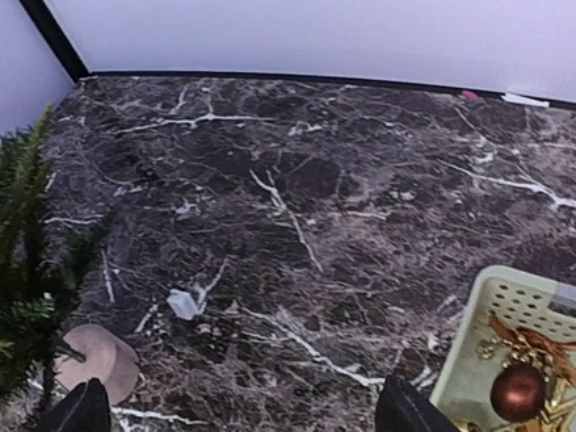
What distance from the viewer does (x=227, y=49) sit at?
0.665 metres

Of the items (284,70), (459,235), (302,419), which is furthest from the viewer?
(284,70)

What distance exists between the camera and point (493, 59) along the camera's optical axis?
515 millimetres

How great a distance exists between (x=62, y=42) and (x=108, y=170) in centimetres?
36.1

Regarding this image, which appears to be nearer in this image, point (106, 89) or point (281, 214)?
point (281, 214)

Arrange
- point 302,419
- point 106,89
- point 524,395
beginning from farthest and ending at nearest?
point 106,89 → point 302,419 → point 524,395

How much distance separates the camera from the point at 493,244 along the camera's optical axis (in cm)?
42.5

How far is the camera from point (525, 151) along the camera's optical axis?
18.66 inches

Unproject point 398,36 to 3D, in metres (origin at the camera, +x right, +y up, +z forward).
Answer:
(0.148, 0.230, 0.542)

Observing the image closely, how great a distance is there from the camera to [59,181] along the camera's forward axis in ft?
2.063

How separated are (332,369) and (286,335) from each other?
0.187ft

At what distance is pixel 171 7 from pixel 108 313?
458 mm

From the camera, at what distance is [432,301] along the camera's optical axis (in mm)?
409

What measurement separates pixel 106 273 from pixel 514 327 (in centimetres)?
44.8

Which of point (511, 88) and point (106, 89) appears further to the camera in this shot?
point (106, 89)

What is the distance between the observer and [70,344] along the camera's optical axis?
1.318ft

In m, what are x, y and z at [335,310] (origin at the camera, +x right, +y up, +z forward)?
(0.046, -0.091, 0.428)

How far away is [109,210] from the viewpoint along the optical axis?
0.570 metres

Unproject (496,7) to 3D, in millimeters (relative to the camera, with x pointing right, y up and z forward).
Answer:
(253, 238, 454)

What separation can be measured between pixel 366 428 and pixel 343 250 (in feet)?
0.599

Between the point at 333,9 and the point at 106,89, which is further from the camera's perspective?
the point at 106,89

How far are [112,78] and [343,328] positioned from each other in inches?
24.69

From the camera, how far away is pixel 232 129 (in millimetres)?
603
